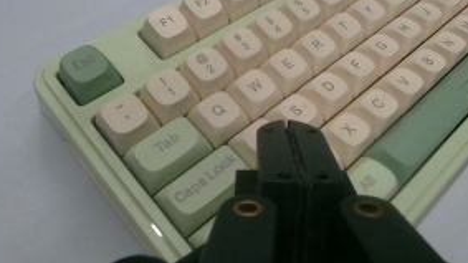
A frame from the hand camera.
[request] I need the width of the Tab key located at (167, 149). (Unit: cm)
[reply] About 1.7 cm.
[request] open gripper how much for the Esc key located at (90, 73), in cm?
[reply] I'd put it at 1.9 cm.
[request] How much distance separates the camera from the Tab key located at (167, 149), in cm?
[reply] It's about 12.6 cm away.
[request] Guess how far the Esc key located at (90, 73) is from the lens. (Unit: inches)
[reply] 5.3 in or so.
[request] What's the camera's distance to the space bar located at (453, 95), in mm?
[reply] That's 153 mm.
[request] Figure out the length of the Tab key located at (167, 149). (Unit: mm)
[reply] It measures roughly 26 mm.
